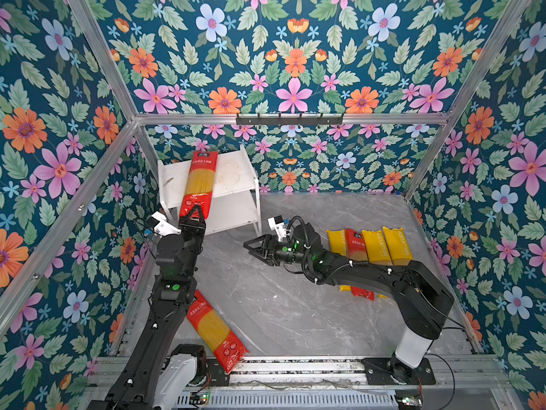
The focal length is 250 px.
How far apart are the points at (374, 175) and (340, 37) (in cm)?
62.2
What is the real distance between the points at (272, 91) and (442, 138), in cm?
69.3
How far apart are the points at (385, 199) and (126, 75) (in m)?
1.175
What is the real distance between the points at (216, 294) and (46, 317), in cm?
46.5
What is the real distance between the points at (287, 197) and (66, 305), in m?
0.897
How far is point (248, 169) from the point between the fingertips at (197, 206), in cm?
20.9
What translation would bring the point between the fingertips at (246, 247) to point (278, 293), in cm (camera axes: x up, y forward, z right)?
-18.7, 15.0, 10.0
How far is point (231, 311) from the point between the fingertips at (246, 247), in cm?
27.9
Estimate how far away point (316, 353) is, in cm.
79.2
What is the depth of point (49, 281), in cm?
63.1
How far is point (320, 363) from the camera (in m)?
0.783
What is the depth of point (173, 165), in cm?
85.2
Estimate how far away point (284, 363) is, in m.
0.784
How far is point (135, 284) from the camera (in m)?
0.995
